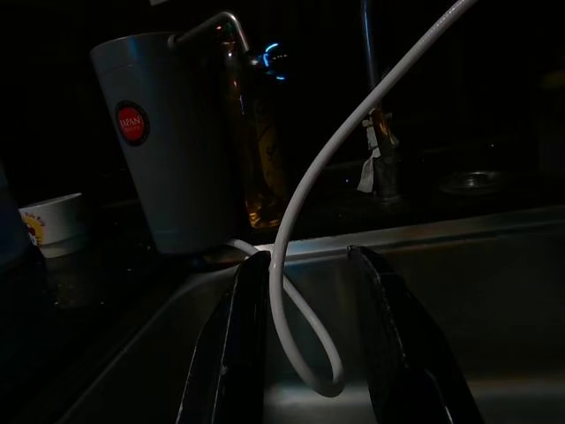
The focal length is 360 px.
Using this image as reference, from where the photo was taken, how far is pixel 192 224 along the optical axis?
425mm

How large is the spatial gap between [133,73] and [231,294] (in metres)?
0.377

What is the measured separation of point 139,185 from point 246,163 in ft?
0.433

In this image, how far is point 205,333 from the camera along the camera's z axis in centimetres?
7.3

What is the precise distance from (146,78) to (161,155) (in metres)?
0.084

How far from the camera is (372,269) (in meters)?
0.090

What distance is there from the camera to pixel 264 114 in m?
0.445

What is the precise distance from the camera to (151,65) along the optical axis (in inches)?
15.11

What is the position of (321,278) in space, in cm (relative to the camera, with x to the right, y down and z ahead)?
(4.7, 8.5, 41.6)

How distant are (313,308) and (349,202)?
151mm

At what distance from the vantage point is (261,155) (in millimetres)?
451

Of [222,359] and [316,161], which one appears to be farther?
[316,161]

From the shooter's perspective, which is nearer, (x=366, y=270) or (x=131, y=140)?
(x=366, y=270)

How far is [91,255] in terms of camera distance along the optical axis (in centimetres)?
50.6

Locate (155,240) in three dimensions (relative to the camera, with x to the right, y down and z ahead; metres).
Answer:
(-0.159, 0.044, 0.450)

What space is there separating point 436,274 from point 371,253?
0.332 meters

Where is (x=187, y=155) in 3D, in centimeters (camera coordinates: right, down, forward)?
(-10.7, -5.6, 40.6)

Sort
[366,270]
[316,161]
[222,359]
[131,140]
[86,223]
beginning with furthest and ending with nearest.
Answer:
1. [86,223]
2. [131,140]
3. [316,161]
4. [366,270]
5. [222,359]

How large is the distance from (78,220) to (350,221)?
0.412 meters

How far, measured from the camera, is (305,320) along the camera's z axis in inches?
16.07

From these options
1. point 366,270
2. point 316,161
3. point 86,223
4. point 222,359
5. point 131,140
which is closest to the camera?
point 222,359

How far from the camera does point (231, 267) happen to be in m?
0.444

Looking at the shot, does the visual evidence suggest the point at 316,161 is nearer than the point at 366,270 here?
No
